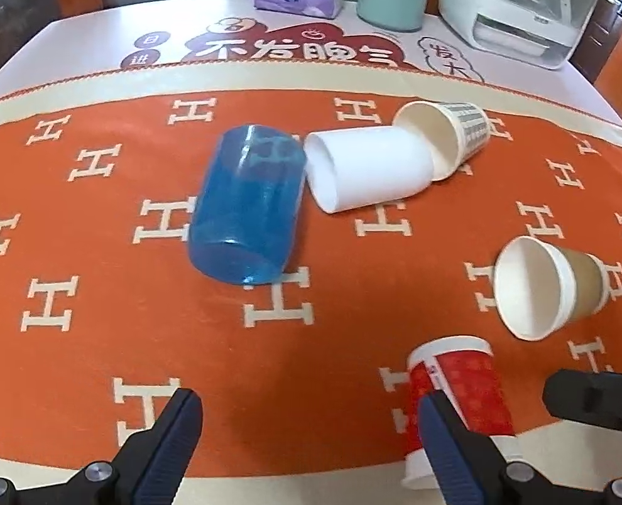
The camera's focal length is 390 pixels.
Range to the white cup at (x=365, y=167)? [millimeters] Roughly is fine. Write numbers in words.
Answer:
two hundred eighty-four millimetres
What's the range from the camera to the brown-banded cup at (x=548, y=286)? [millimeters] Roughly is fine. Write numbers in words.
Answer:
two hundred forty-one millimetres
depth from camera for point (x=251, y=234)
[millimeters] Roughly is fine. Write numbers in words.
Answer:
two hundred thirty-nine millimetres
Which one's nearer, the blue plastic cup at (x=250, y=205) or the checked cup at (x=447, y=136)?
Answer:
the blue plastic cup
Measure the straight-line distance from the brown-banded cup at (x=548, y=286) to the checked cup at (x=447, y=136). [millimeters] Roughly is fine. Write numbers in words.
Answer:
one hundred fifty-three millimetres
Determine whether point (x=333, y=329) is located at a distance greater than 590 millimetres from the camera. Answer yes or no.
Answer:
no
